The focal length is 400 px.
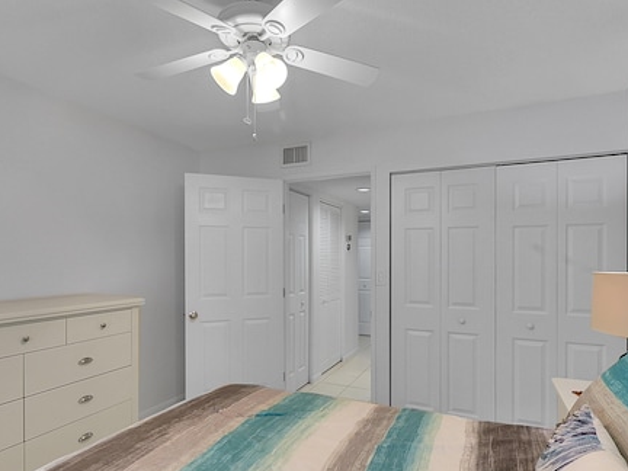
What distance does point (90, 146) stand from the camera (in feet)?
9.54

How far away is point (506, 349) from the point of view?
2.77 meters

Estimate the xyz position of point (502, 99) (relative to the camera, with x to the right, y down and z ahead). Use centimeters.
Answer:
(122, -87, 266)

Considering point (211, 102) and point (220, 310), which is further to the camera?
point (220, 310)

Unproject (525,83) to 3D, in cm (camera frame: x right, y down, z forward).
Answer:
(125, -89, 242)

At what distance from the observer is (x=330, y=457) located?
4.07 feet

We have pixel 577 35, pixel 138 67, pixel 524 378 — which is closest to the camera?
pixel 577 35

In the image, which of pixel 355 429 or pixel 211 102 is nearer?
pixel 355 429

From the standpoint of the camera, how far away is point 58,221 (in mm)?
2668

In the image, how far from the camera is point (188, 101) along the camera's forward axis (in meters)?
2.73

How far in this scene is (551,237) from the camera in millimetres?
2695

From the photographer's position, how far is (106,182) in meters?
3.01

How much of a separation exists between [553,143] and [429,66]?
3.63ft

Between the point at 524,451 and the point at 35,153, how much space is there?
3.00 m

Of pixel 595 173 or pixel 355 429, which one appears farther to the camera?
pixel 595 173

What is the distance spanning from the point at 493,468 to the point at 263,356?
97.5 inches

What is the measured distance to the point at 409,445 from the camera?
1.31 metres

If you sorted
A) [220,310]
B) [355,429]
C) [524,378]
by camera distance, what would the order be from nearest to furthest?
[355,429] → [524,378] → [220,310]

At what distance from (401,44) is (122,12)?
1.26 meters

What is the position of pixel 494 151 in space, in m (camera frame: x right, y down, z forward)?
(1.26, -0.57, 2.83)

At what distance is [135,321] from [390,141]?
2.22m

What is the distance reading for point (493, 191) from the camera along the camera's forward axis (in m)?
2.86

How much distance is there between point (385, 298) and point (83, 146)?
96.5 inches
